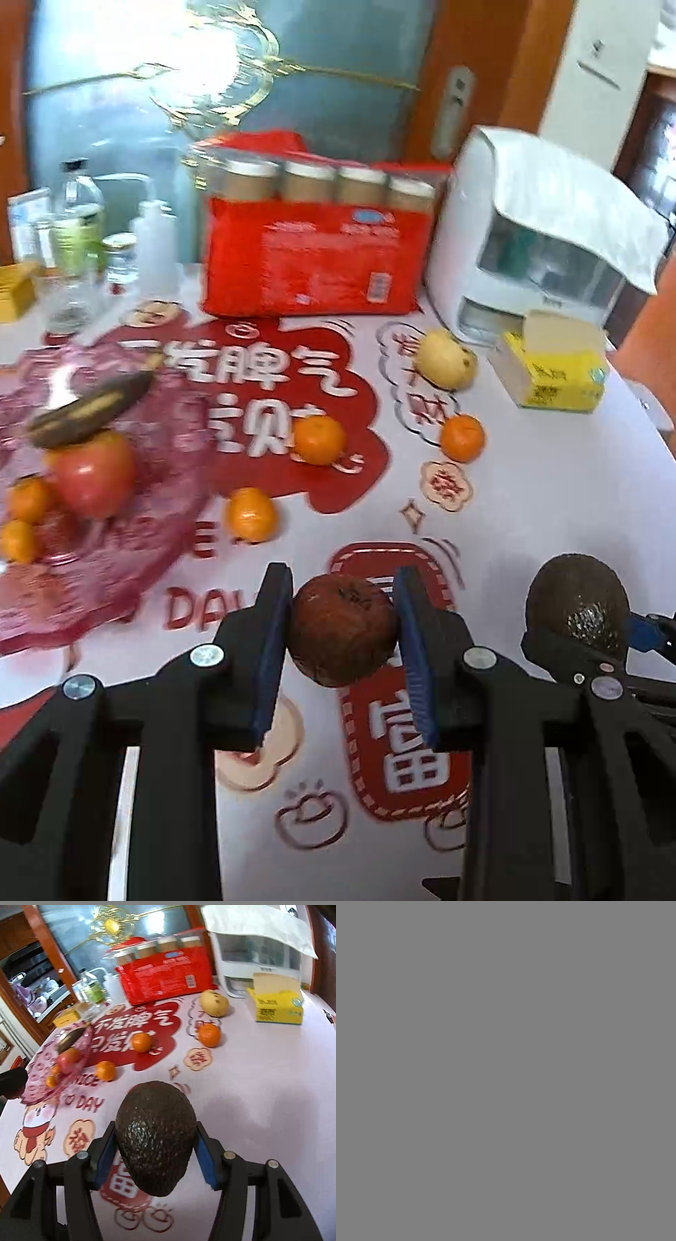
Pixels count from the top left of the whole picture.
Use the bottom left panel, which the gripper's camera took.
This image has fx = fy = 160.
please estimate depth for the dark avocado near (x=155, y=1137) Estimated at 3.1 inches.
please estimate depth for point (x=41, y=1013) Estimated at 43.5 inches.
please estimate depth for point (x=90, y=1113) Estimated at 10.5 inches.
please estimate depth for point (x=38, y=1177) Estimated at 1.7 inches.
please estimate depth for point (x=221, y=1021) Estimated at 13.3 inches.
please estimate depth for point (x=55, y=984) Estimated at 49.8 inches.
